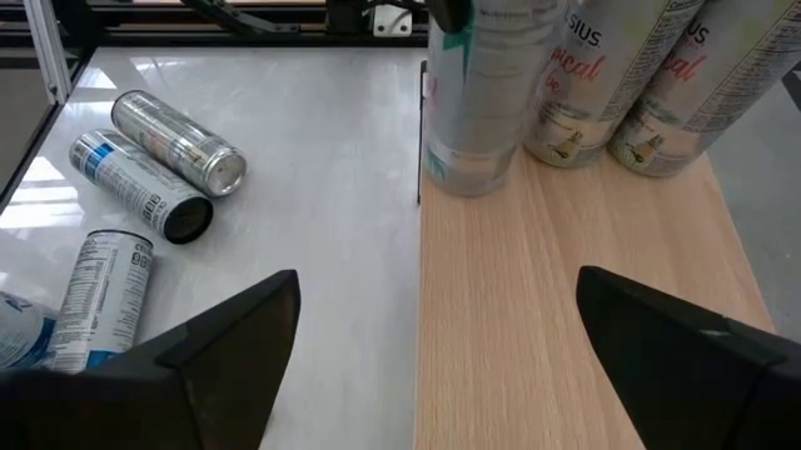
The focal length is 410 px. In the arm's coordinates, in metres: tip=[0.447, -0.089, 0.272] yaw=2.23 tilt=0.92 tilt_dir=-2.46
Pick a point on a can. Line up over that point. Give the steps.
Can: pixel (182, 144)
Spot straight below the gripper: (423, 383)
Error right in the image: about -0.238 m
Error up in the image: about 0.244 m
Image right, in the arm's axes = (cos(yaw), sin(yaw)) = (cos(2.23), sin(2.23)) = (-0.612, 0.790)
Image up, in the arm's axes = (-sin(yaw), cos(yaw)) = (-0.790, -0.612)
Move = error right * image right + error up * image up = -0.238 * (-0.612, 0.790) + 0.244 * (-0.790, -0.612) = (-0.047, -0.337) m
Target = tip + move = (0.447, -0.089) + (-0.047, -0.337) = (0.400, -0.426) m
Distance to move = sqrt((-0.047)^2 + (-0.337)^2) = 0.340 m
Lined up before the move (within 0.02 m)? 0.340 >= 0.02, so no
